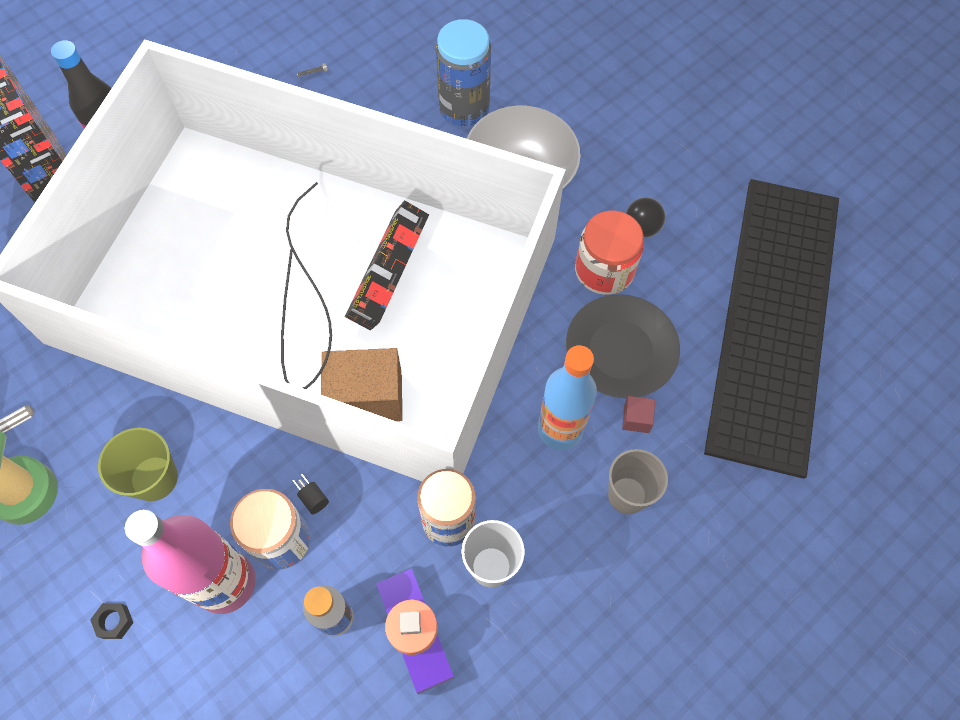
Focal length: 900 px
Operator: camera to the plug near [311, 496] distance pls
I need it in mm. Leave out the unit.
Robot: 1109
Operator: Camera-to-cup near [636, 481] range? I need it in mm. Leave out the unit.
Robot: 1150
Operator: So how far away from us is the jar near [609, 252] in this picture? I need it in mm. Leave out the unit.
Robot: 1179
